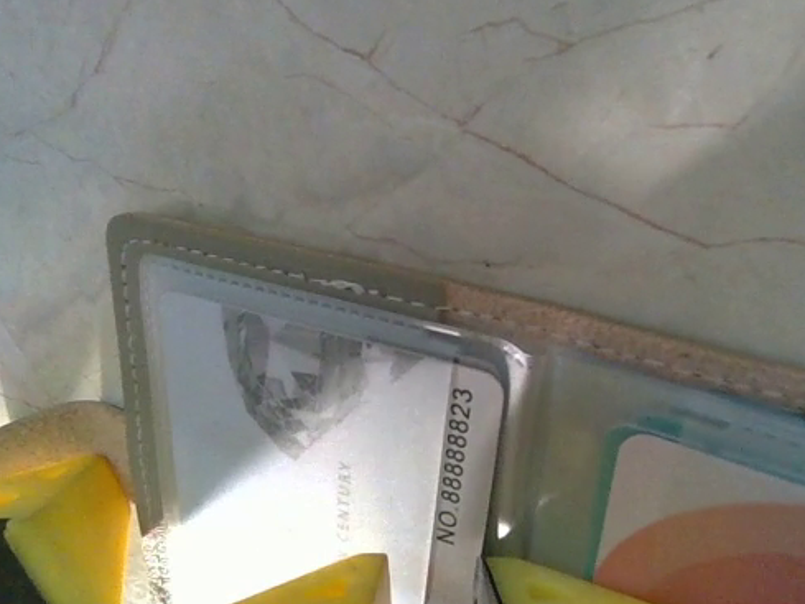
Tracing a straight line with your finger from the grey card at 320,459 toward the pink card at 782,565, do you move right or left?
right
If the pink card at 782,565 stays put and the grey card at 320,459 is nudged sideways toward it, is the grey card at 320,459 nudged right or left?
right
